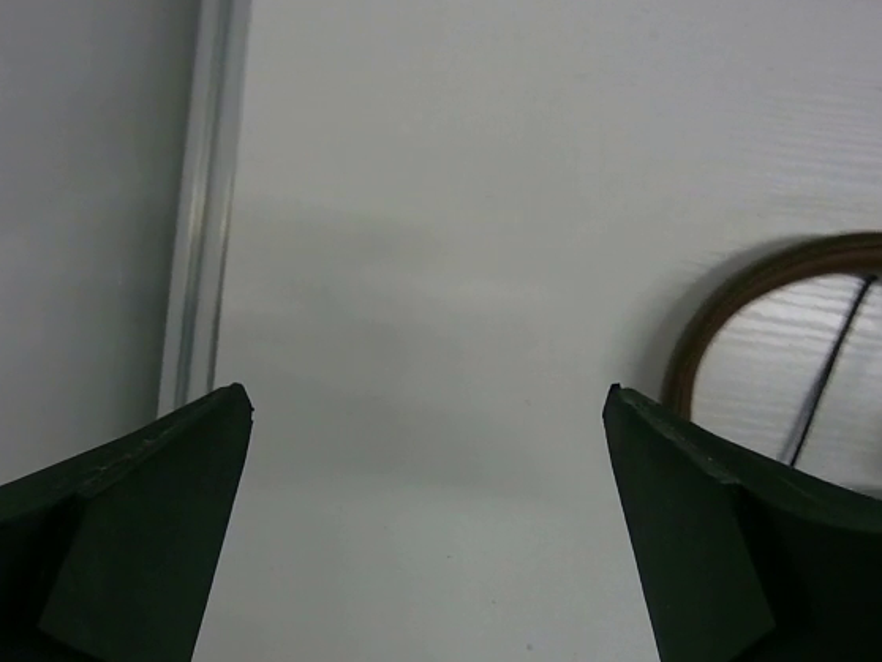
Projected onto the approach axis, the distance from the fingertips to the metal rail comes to 0.17 metres.
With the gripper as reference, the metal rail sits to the left.
